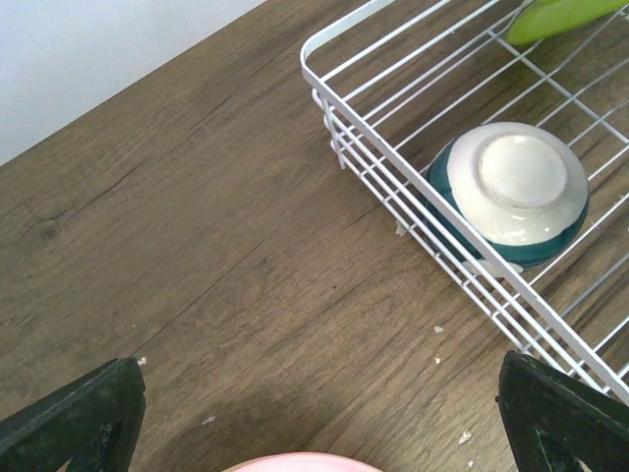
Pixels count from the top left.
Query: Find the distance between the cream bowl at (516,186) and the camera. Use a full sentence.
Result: In this image, the depth of the cream bowl at (516,186) is roughly 0.245 m.
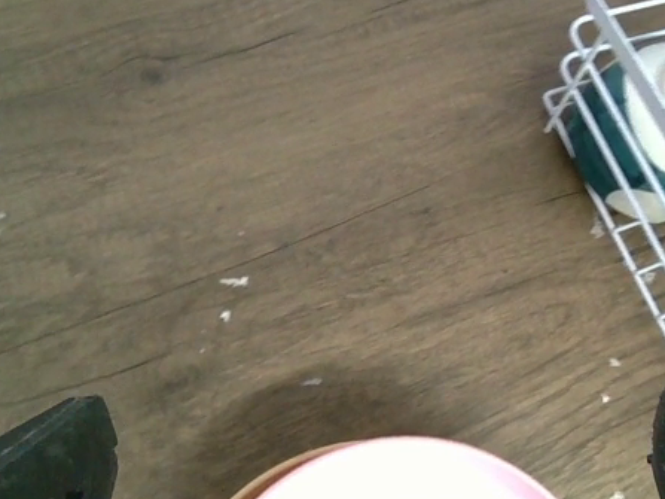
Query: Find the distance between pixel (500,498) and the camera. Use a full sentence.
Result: In this image, the depth of pixel (500,498) is roughly 0.272 m.
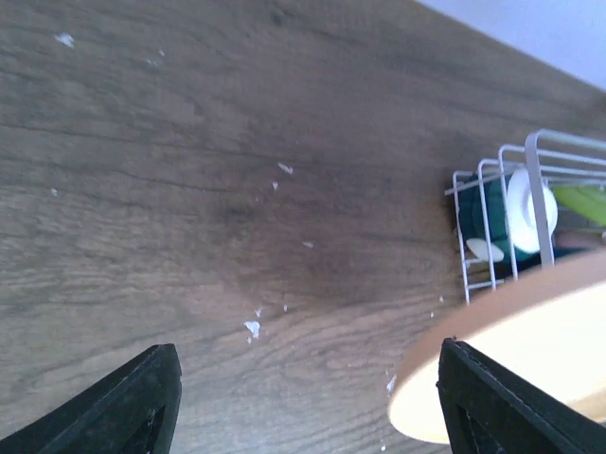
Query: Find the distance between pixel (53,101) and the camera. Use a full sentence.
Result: In this image, the depth of pixel (53,101) is roughly 0.246 m.
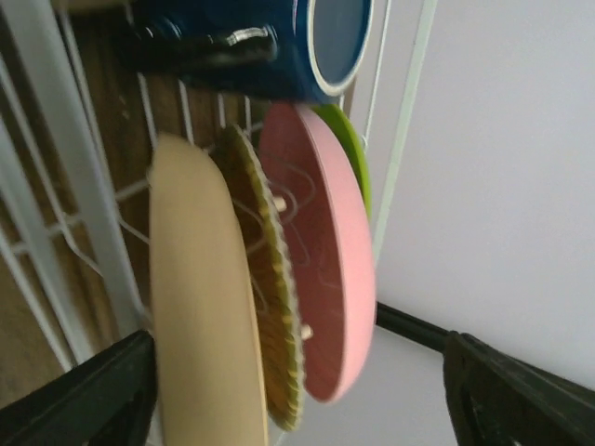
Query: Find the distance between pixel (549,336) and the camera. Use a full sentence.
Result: In this image, the depth of pixel (549,336) is roughly 0.535 m.
